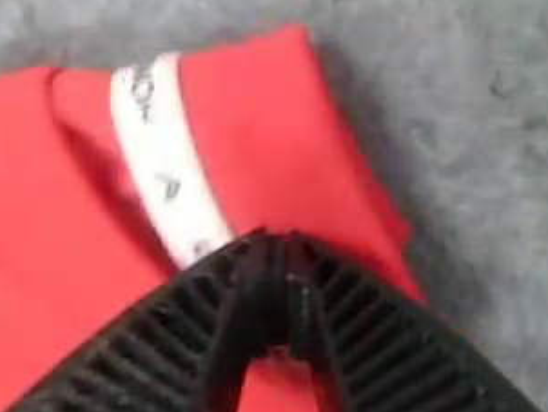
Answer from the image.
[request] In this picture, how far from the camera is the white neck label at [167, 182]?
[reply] 132 mm.
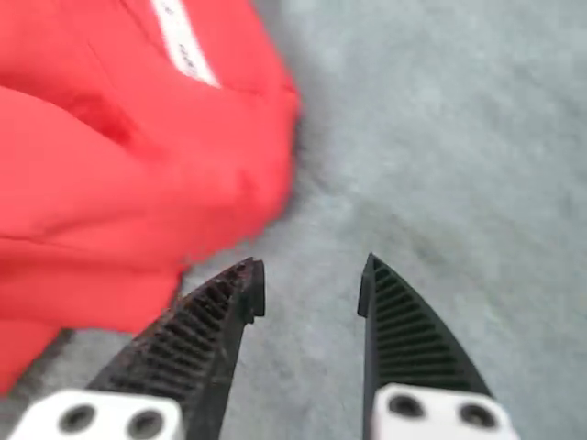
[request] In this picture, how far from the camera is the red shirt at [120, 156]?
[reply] 160 mm.
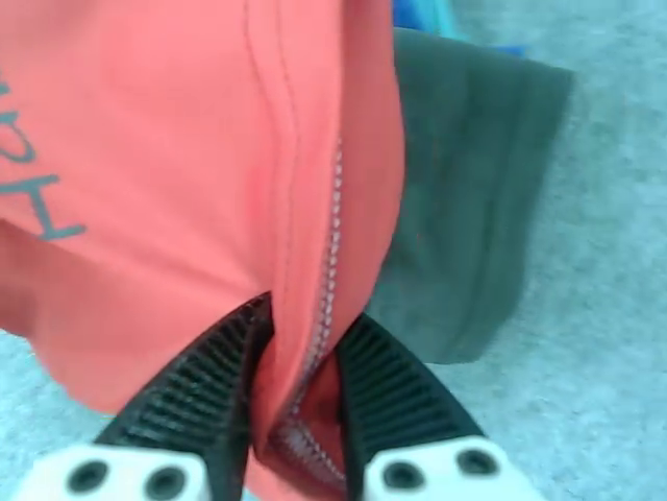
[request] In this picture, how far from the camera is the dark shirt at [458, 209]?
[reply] 190 mm.
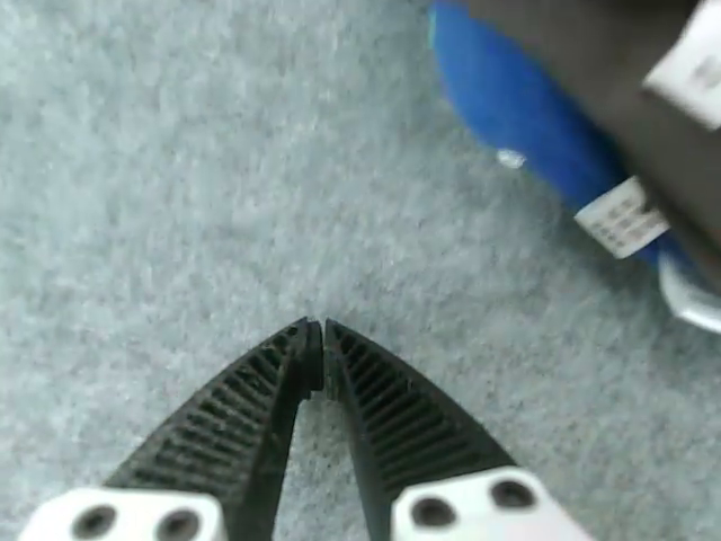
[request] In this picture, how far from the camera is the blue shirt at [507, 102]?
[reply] 94 mm.
